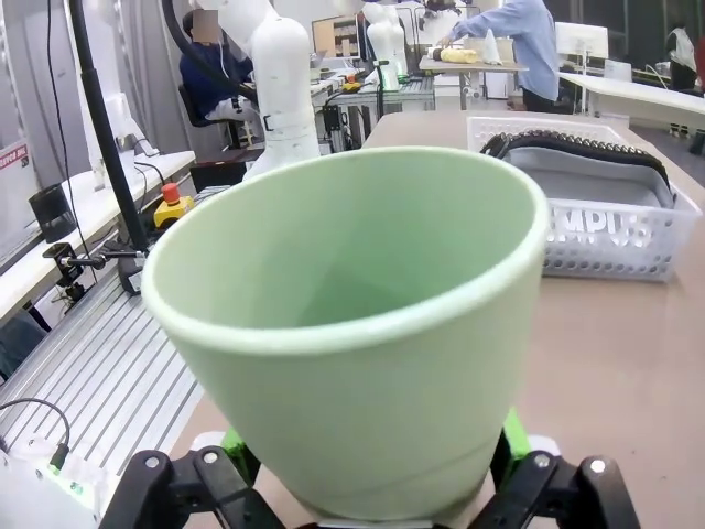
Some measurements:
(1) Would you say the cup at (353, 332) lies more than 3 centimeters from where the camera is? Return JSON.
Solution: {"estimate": true}
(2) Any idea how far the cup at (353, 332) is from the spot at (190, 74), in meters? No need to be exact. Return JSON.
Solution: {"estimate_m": 2.89}
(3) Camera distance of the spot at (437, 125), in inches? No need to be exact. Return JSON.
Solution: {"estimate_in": 31}
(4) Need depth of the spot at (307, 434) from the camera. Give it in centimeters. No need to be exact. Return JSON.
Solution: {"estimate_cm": 6}
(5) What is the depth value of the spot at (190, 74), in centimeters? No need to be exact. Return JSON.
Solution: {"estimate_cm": 234}
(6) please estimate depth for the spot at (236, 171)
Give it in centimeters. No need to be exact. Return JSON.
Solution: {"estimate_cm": 211}
